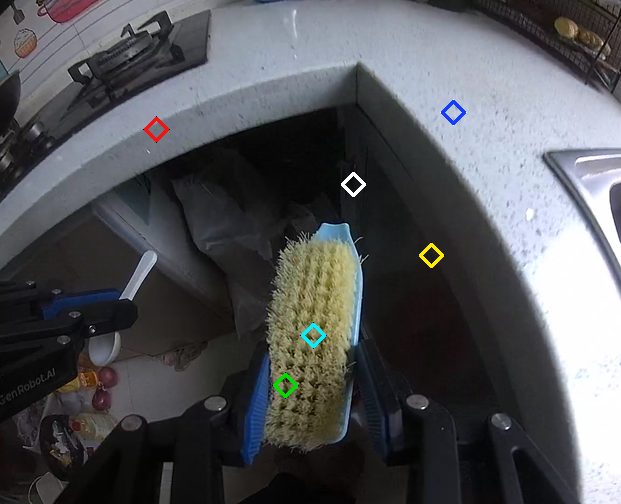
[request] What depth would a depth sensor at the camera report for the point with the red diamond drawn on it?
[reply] 20.7 centimeters
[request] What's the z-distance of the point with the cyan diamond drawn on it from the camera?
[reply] 11.0 centimeters
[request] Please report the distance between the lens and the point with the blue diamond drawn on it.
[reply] 16.2 centimeters
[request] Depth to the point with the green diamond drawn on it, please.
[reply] 10.4 centimeters
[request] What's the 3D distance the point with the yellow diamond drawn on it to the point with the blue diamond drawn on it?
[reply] 12.2 centimeters
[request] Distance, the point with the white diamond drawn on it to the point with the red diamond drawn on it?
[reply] 25.8 centimeters
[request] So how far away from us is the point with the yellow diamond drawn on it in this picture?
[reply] 22.7 centimeters
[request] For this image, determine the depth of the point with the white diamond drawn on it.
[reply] 37.6 centimeters
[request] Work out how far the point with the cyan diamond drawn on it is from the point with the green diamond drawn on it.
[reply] 2.4 centimeters
